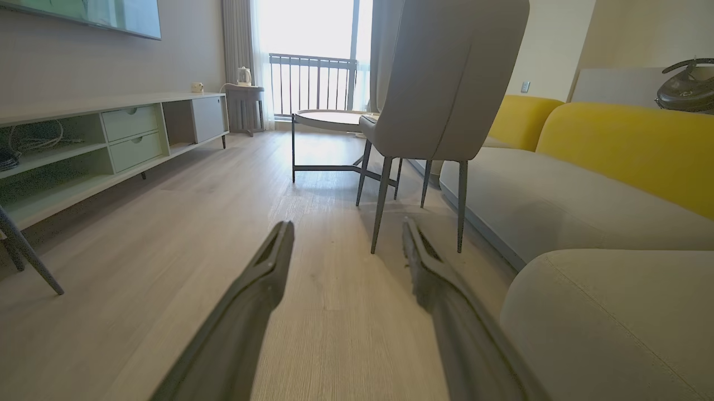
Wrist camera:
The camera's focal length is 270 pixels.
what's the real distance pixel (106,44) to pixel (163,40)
27.1 in
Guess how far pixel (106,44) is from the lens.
66.8 in
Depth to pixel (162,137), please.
66.4 in
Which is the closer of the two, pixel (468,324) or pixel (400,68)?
Pixel (468,324)
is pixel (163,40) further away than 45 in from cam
Yes
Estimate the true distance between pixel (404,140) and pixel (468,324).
38.5 in
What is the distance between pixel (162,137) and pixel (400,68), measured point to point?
62.7 in
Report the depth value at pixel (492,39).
32.3 in
